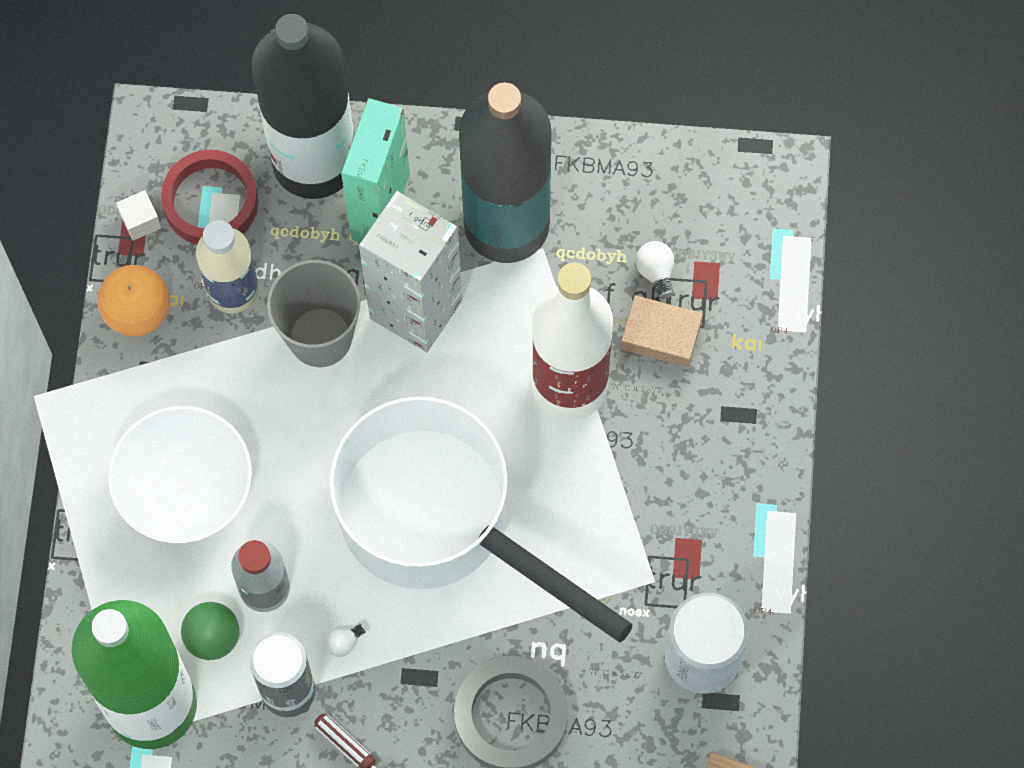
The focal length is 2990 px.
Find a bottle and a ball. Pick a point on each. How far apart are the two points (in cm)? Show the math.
Bottle: at (227, 267), depth ≈ 292.0 cm
Ball: at (210, 631), depth ≈ 286.2 cm
Difference across the image ≈ 35.1 cm
Depth difference = 292.0 - 286.2 = 5.8 cm
Straight-line distance = sqrt(difference across the image^2 + depth difference^2) = sqrt(35.1^2 + 5.8^2) = 35.6 cm
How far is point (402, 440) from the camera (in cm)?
297.7
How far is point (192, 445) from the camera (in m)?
2.972
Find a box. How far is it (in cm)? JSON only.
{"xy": [375, 165], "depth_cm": 288.5}
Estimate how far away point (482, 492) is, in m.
2.959
